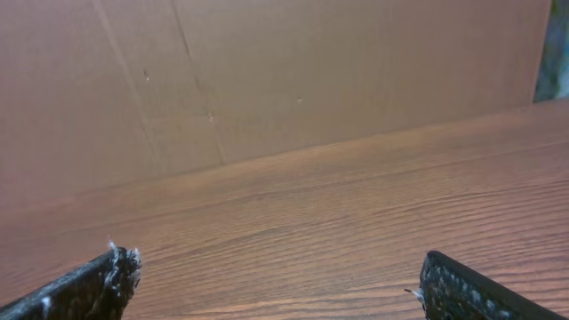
direct distance pixel <121, 72>–pixel <253, 50> (mm): 273
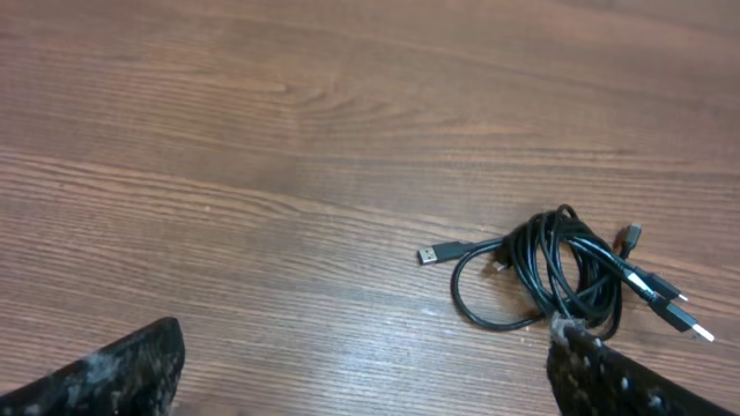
direct distance pixel <160, 47>–pixel <132, 84> (mm): 53
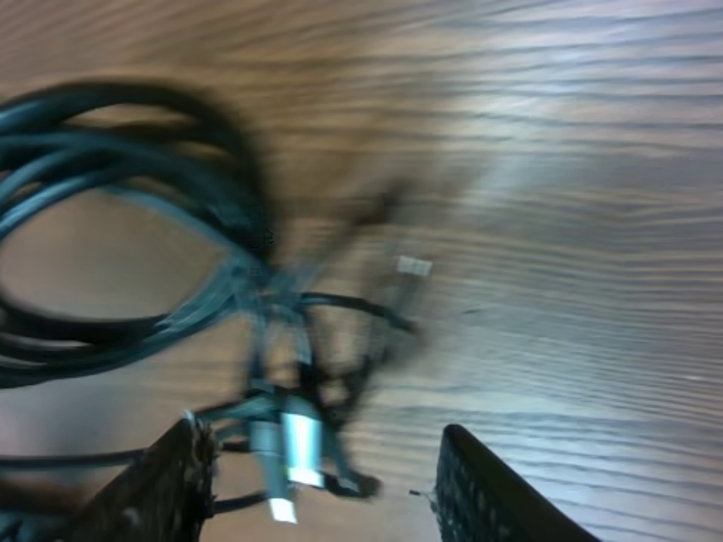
direct distance pixel <86, 79>–pixel <621, 392> (mm): 332
